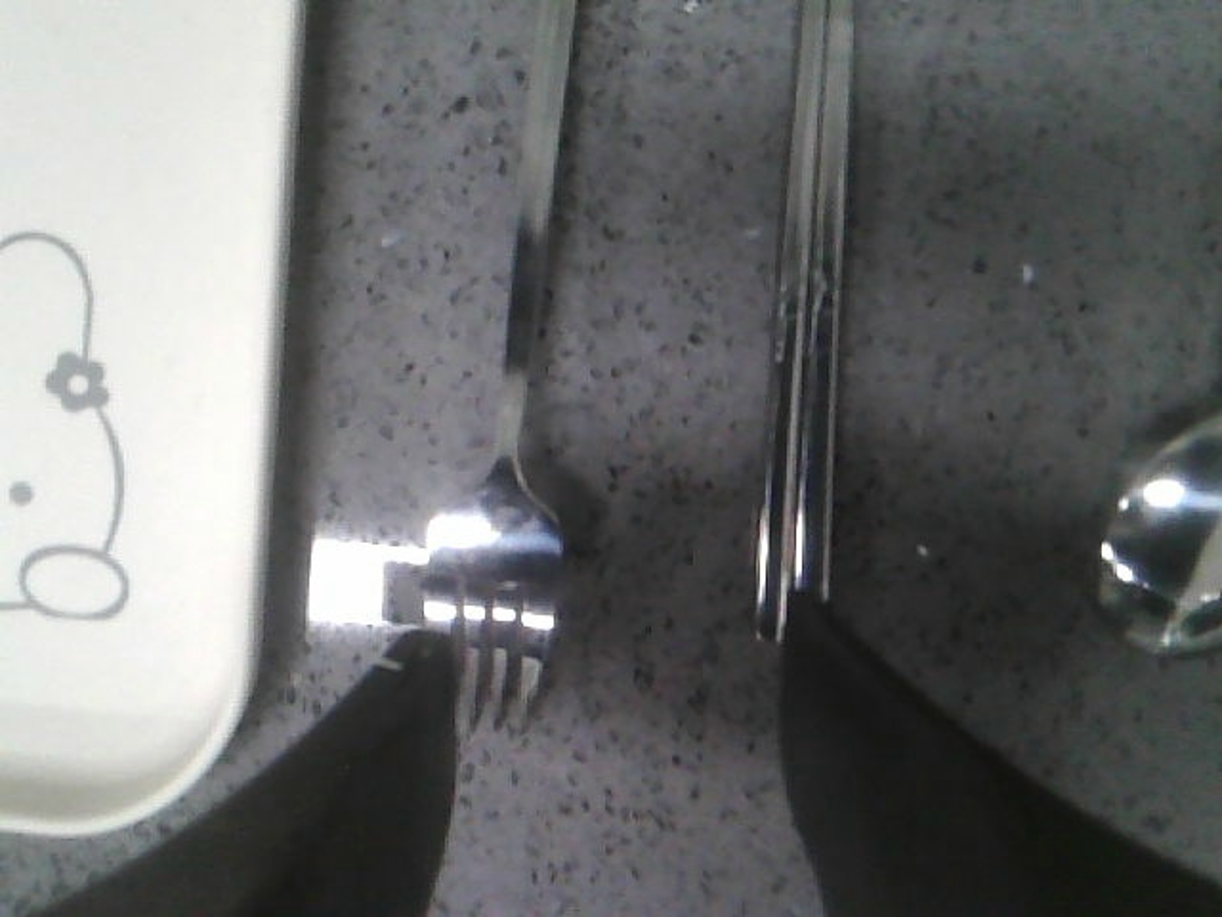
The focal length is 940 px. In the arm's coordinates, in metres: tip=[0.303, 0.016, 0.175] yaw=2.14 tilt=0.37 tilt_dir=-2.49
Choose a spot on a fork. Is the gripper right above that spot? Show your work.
Fork: at (489, 583)
Going straight down, the gripper lands at: (637, 603)
Gap right in the picture ≈ -0.027 m
Gap up in the picture ≈ 0.006 m
Picture right, in the arm's axes = (cos(yaw), sin(yaw)) = (cos(2.14), sin(2.14)) = (-0.539, 0.842)
Picture up, in the arm's axes = (-sin(yaw), cos(yaw)) = (-0.842, -0.539)
Move = gap right · picture right + gap up · picture up = -0.027 · (-0.539, 0.842) + 0.006 · (-0.842, -0.539) = (0.010, -0.026) m
Target = tip + move = (0.303, 0.016) + (0.010, -0.026) = (0.313, -0.010) m
Length of the move = √(0.010² + (-0.026)²) = 0.028 m
Lined up (within 0.02 m)? 0.028 ≥ 0.02, so no
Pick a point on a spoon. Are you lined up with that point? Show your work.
Spoon: at (1159, 553)
Going straight down, the gripper lands at: (637, 603)
Gap right in the picture ≈ 0.098 m
Gap up in the picture ≈ 0.008 m
Picture right, in the arm's axes = (cos(yaw), sin(yaw)) = (cos(2.14), sin(2.14)) = (-0.539, 0.842)
Picture up, in the arm's axes = (-sin(yaw), cos(yaw)) = (-0.842, -0.539)
Move = gap right · picture right + gap up · picture up = 0.098 · (-0.539, 0.842) + 0.008 · (-0.842, -0.539) = (-0.060, 0.078) m
Target = tip + move = (0.303, 0.016) + (-0.060, 0.078) = (0.243, 0.094) m
Length of the move = √((-0.060)² + 0.078²) = 0.098 m
Lined up (within 0.02 m)? 0.098 ≥ 0.02, so no
